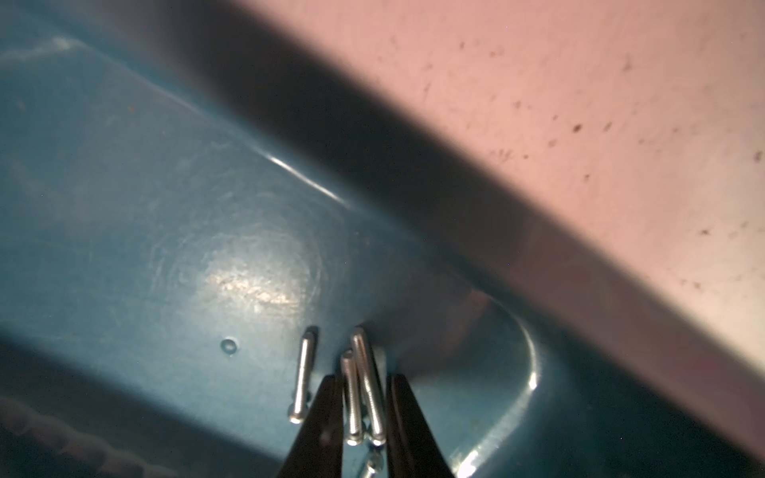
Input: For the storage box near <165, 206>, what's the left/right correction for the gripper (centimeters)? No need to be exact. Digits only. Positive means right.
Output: -6
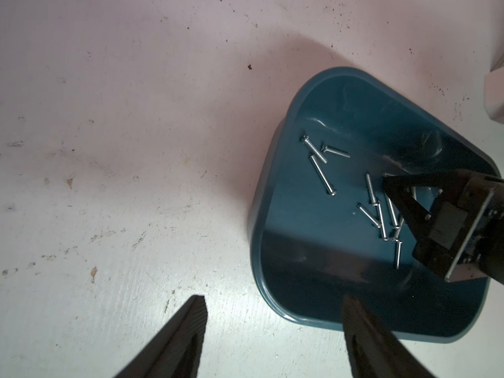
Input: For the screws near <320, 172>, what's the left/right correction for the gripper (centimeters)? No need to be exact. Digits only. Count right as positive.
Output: +5
